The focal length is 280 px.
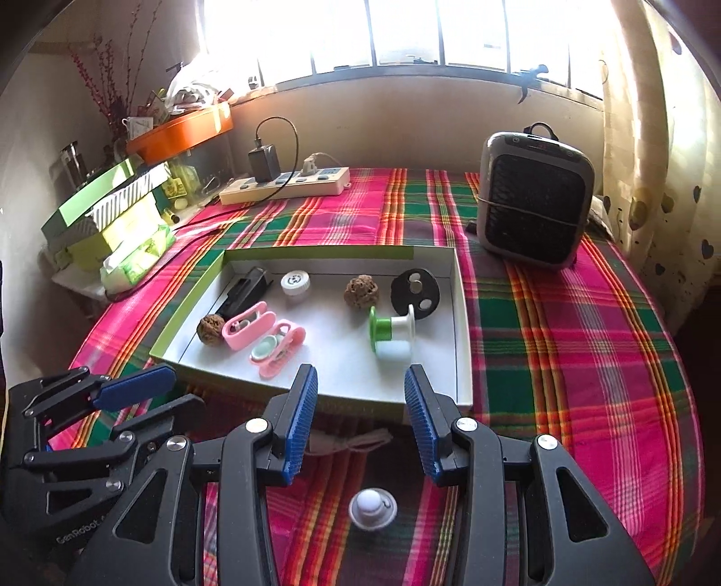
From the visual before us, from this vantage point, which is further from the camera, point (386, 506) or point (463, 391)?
point (463, 391)

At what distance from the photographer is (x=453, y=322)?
0.213 metres

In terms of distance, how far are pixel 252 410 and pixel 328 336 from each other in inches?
3.26

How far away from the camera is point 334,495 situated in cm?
13.5

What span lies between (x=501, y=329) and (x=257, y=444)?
0.653ft

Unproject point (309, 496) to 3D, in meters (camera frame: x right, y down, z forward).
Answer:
(-0.029, 0.116, 0.135)

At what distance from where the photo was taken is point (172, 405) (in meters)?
0.104

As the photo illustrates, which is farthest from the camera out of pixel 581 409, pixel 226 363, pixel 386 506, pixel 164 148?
pixel 164 148

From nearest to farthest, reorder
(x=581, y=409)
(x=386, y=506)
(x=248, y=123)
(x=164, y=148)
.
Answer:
(x=386, y=506), (x=581, y=409), (x=164, y=148), (x=248, y=123)

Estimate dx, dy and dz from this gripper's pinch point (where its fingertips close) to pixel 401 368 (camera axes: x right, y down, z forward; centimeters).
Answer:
(2.9, 1.0, 6.1)

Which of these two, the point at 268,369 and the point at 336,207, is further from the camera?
the point at 336,207

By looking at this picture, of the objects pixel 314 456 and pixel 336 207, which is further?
pixel 336 207

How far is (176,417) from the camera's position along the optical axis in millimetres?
104

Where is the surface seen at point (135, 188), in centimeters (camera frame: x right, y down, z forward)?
(-40.6, -20.8, 35.2)

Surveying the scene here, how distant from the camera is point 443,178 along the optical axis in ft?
1.471

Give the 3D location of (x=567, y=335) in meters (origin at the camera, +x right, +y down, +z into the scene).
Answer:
(0.180, 0.028, 0.189)

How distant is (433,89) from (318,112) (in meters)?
0.252

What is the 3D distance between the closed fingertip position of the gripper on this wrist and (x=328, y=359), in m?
0.079

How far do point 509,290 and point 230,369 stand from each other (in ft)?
0.842

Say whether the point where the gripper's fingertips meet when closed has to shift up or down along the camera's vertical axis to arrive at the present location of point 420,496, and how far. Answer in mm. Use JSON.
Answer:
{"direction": "down", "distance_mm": 75}

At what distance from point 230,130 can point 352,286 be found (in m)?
0.628

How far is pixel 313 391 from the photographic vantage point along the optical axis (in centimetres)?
10.9

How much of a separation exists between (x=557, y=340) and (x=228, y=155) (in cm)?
74.9

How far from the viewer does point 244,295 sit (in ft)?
0.786

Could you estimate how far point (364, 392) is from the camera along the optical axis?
0.594ft

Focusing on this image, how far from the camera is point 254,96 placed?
50.2cm

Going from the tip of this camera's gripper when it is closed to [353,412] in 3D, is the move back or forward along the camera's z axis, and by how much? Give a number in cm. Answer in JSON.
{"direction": "forward", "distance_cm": 2.4}
